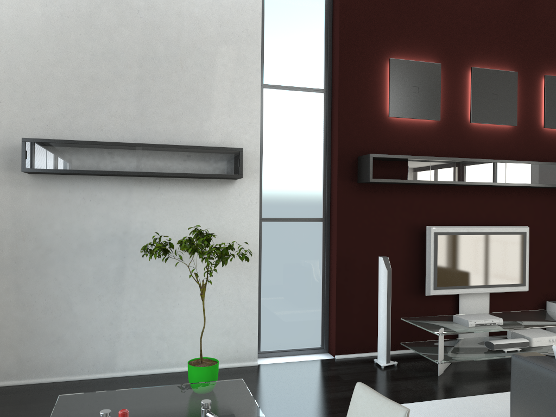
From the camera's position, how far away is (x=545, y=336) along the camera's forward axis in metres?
5.55

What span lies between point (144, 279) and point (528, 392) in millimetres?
3470

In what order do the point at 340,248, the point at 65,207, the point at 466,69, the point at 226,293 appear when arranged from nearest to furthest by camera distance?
the point at 65,207
the point at 226,293
the point at 340,248
the point at 466,69

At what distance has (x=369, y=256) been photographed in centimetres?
553

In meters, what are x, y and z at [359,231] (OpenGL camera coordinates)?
(0.93, -0.26, -5.50)

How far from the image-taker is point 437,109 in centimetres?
571

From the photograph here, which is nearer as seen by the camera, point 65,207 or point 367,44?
point 65,207

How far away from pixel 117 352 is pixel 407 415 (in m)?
3.74

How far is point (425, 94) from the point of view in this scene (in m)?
5.67

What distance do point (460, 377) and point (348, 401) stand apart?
4.54 ft

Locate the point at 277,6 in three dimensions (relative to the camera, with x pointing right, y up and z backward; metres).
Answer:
(0.00, 2.28, -5.44)

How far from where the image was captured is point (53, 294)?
4614 millimetres

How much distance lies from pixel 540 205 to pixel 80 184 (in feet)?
18.1

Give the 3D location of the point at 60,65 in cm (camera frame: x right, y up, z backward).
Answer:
(-209, 137, -462)

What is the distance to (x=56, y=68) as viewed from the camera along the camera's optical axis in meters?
4.61

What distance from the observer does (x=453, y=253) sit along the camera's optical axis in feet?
18.4

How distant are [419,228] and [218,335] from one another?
8.67 feet

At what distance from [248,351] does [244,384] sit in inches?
103

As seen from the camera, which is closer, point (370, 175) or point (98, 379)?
point (98, 379)

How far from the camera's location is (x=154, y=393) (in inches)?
96.2

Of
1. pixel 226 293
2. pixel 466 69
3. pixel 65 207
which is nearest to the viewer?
pixel 65 207

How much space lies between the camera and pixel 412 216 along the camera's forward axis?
18.7ft

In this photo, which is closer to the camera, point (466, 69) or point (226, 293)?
point (226, 293)
